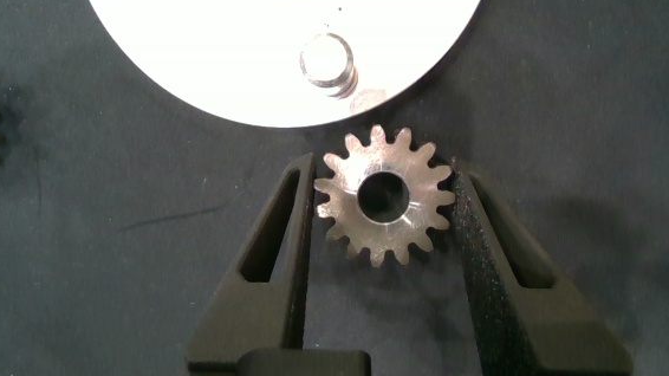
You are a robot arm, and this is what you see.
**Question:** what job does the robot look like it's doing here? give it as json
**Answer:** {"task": "gripping a gear, likely to fit it onto a pin"}

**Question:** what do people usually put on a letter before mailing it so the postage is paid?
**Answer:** a postage stamp

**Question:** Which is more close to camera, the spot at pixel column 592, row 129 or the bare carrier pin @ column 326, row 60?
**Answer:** bare carrier pin @ column 326, row 60

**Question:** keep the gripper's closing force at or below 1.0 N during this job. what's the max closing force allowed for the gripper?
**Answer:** the closing force should stay at or below 1.0 N.

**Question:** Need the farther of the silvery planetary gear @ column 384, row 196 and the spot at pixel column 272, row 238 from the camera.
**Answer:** silvery planetary gear @ column 384, row 196

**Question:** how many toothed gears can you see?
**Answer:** just one

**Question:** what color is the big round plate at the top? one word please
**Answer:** white

